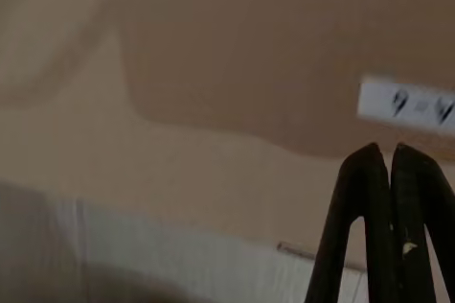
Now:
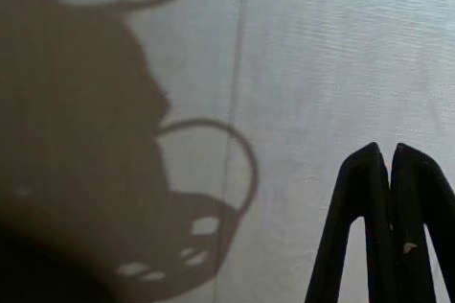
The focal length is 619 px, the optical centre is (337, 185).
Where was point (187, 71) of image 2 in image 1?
out of view
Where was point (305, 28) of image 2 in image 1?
out of view
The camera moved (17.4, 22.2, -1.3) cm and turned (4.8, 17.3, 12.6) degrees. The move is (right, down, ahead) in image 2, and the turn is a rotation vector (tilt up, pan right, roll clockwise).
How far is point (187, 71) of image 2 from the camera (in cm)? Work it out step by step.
Same point in image 1: out of view, so can't triangulate
Depth: about 43.9 cm
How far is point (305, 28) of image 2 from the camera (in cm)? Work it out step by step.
Same point in image 1: out of view, so can't triangulate
Depth: about 43.6 cm
